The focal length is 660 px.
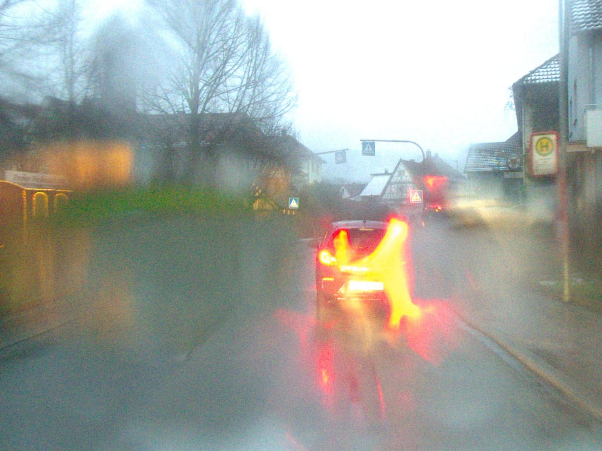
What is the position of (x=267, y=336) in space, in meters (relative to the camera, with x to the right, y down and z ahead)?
(-0.43, 1.36, 8.53)

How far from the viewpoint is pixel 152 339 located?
840 cm

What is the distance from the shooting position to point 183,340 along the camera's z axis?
8361mm

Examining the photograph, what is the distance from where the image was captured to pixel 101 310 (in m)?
11.3

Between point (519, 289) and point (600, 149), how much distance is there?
746cm

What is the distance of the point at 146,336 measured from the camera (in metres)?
8.56

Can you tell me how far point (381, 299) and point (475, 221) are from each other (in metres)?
15.7

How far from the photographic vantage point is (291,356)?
24.6 feet

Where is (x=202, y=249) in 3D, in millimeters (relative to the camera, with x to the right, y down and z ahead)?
(-3264, 747, 22093)

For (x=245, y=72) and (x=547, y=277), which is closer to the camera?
(x=547, y=277)

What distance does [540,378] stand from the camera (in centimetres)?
672

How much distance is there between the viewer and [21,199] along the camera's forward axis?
1918 centimetres

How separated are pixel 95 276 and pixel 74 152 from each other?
391 cm

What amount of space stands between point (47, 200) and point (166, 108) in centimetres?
492

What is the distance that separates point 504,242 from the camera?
24.4 m

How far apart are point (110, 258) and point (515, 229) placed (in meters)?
15.7

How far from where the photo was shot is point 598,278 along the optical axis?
1267 centimetres

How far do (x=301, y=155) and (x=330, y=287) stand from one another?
31959mm

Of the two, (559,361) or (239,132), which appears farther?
(239,132)

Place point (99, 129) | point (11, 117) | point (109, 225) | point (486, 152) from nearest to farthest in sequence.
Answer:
point (11, 117) → point (99, 129) → point (109, 225) → point (486, 152)

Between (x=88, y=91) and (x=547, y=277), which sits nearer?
(x=547, y=277)

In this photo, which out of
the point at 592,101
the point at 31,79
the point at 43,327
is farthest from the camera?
the point at 592,101

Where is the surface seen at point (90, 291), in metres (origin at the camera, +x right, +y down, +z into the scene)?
(-4.05, 1.21, 13.04)
